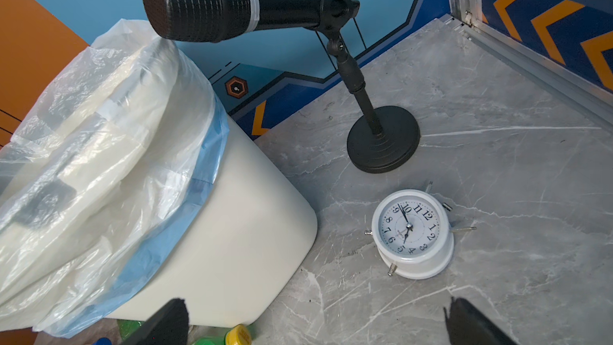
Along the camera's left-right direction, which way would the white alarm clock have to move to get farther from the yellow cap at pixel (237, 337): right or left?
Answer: right
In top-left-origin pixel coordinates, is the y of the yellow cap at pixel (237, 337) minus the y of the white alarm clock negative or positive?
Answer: positive
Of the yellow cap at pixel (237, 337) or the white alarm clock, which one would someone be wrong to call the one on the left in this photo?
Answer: the white alarm clock
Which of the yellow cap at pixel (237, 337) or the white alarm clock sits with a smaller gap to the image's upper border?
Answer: the white alarm clock
